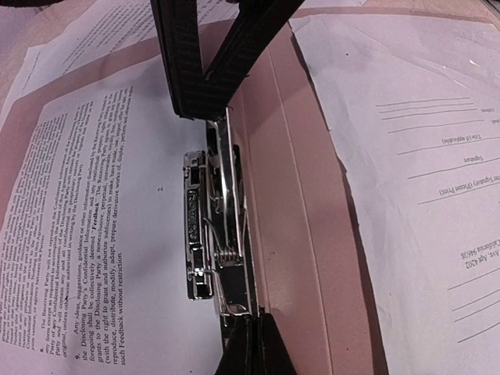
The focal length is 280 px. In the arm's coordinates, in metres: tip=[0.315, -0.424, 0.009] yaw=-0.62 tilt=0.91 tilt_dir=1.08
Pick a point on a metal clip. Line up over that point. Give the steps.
Metal clip: pixel (216, 226)
Spot straight below the gripper: (255, 324)
Offset right in the picture ≈ -0.014 m
Offset up in the picture ≈ 0.039 m
Picture right, in the arm's axes = (cos(yaw), sin(yaw)) = (cos(-0.62), sin(-0.62)) = (0.814, -0.581)
Picture up, in the arm's axes = (-sin(yaw), cos(yaw)) = (0.581, 0.814)
Move = offset right × picture right + offset up × picture up = -0.014 × (0.814, -0.581) + 0.039 × (0.581, 0.814) = (0.011, 0.040) m
Target = tip + move = (0.315, -0.424) + (0.011, 0.040) = (0.326, -0.384) m
Length of the move = √(0.011² + 0.040²) = 0.041 m
Lined up before the move (within 0.02 m)? 0.041 ≥ 0.02, so no
